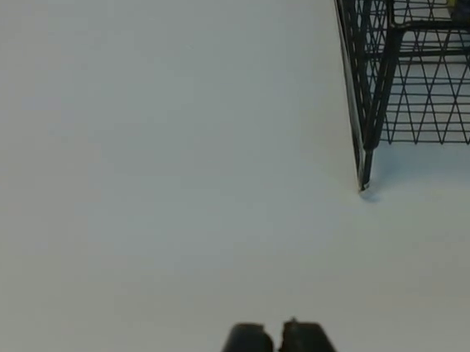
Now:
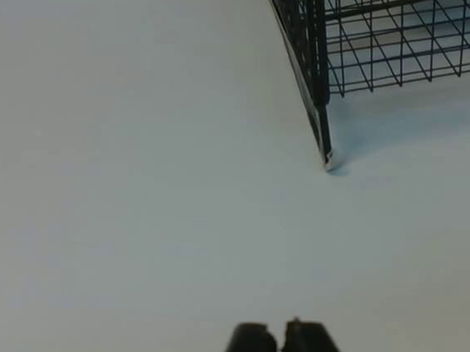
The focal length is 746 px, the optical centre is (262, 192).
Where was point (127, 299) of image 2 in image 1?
[176, 285]
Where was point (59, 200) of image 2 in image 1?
[124, 174]
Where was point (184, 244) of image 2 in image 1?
[229, 242]
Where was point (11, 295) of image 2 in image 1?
[78, 261]
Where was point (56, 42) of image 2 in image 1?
out of view
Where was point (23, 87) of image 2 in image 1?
[96, 44]
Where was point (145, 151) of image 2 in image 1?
[203, 138]
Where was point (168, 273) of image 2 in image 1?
[213, 266]
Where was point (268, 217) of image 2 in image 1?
[304, 229]
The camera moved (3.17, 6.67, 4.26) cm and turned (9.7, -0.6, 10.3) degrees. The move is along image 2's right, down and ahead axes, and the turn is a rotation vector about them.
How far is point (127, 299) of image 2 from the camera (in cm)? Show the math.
Same point in image 1: (176, 285)
Lens distortion: small
Without the rotation = (176, 285) rotated by (-9.7, 0.6, -10.3) degrees = (211, 430)
Disparity in y = 430 - 299 = 131 px
Pixels from centre = 430 - 192 = 238 px
Depth = (focal length · move down - pixels from centre · move ahead) / disparity = (746 · 6.67 - 238 · 4.26) / 131 = (4975.82 - 1013.88) / 131 = 3961.94 / 131 = 30.2 cm
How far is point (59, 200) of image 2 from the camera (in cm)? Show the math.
Same point in image 1: (124, 174)
Lens distortion: small
Without the rotation = (124, 174) rotated by (-9.7, 0.6, -10.3) degrees = (141, 325)
Disparity in y = 325 - 200 = 125 px
Pixels from centre = 325 - 192 = 133 px
Depth = (focal length · move down - pixels from centre · move ahead) / disparity = (746 · 6.67 - 133 · 4.26) / 125 = (4975.82 - 566.58) / 125 = 4409.24 / 125 = 35.3 cm
